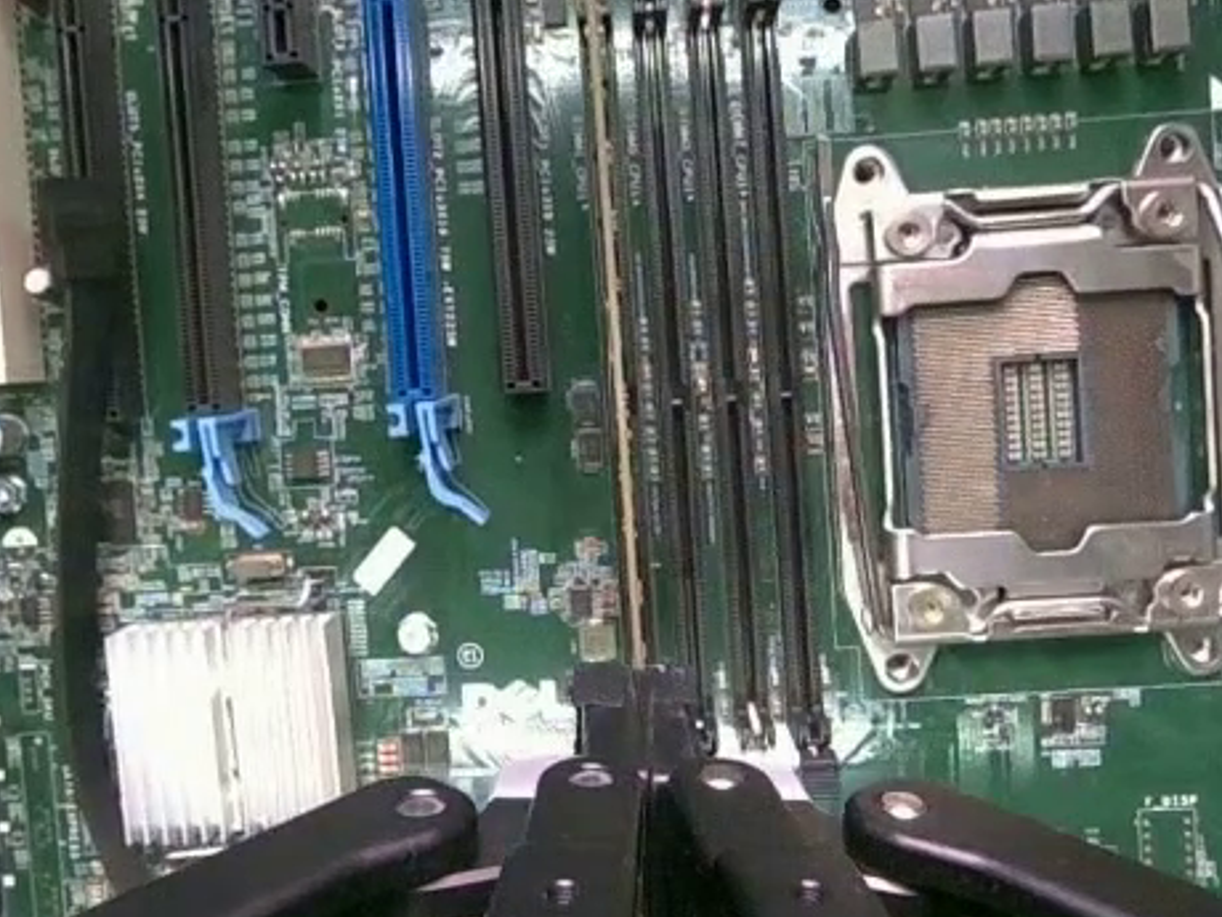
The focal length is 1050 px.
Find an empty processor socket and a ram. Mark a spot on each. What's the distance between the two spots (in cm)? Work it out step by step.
Empty processor socket: pixel (1040, 397), depth ~ 19.5 cm
Ram: pixel (614, 317), depth ~ 20.0 cm
Difference across the image ~ 8.1 cm
Depth difference = 20.0 - 19.5 = 0.5 cm
Total distance = sqrt(difference across the image**2 + depth difference**2) = sqrt(8.1**2 + 0.5**2) = 8.1 cm
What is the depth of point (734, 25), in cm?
19.6
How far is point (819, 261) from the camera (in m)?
0.198
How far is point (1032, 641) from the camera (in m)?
0.198
